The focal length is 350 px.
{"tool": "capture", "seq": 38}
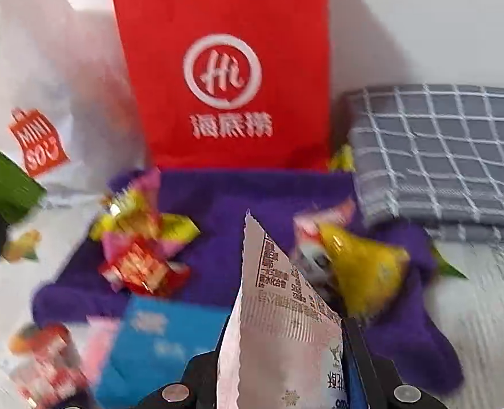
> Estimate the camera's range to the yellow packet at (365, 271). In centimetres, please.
23.1 cm.
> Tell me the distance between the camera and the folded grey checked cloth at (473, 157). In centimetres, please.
35.4 cm.
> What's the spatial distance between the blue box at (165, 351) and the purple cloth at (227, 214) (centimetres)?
21.7 cm.
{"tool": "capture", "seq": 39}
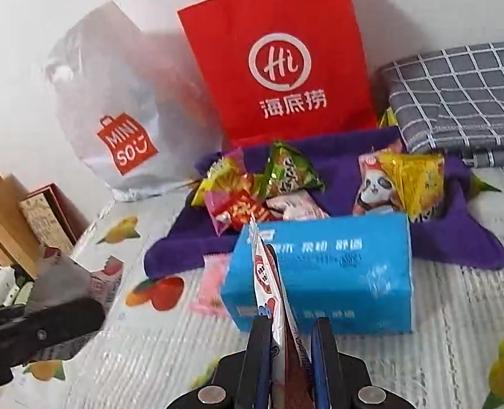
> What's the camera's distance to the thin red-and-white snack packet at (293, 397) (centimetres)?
10.0 cm.
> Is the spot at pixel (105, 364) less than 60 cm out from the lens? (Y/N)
Y.
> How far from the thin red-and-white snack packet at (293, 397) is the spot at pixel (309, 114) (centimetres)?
44.1 cm.
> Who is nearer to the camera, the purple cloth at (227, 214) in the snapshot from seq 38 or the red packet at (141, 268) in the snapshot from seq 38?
The red packet.
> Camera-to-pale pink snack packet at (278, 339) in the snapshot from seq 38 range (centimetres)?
7.7 cm.
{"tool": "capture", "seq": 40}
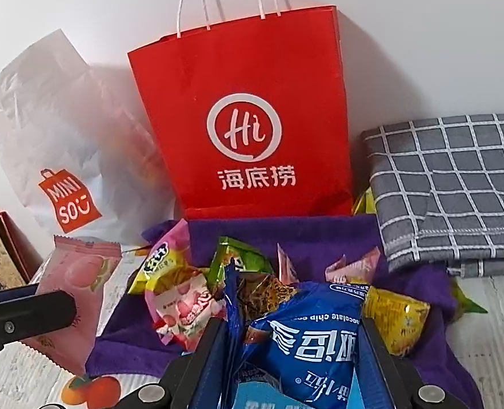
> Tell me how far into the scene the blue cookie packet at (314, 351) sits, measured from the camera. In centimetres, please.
9.9 cm.
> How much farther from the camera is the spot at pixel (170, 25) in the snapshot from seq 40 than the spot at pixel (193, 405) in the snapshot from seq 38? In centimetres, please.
36.0 cm.
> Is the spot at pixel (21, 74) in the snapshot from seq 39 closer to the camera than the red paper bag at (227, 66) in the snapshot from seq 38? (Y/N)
N.
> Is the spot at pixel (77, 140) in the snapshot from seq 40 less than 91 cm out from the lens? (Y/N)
Y.
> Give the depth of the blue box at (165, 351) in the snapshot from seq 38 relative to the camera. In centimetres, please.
20.5 cm.
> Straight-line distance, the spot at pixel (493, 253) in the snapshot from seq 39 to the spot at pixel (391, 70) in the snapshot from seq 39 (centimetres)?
35.6 cm.
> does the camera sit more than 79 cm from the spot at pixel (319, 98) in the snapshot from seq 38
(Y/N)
N.
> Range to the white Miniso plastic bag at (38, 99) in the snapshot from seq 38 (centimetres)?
36.5 cm.
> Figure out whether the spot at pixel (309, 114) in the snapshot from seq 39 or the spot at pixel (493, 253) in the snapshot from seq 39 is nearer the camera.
The spot at pixel (493, 253) in the snapshot from seq 39.
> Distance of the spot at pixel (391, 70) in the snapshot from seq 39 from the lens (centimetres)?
50.5 cm.
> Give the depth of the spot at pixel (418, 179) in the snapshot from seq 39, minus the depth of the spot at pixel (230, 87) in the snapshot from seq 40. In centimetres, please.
-6.3 cm.
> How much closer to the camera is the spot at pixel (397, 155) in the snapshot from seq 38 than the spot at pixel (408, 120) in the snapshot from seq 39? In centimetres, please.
5.5 cm.
